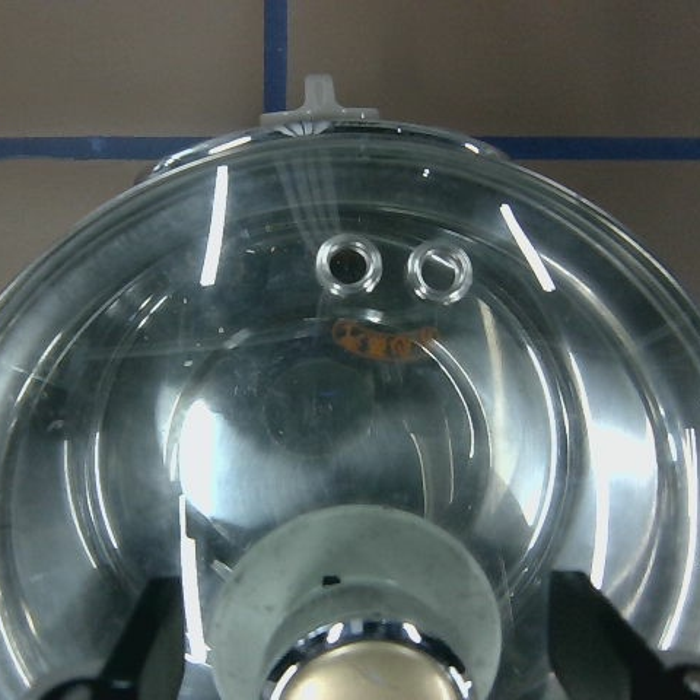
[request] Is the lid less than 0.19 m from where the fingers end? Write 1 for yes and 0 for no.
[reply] 1
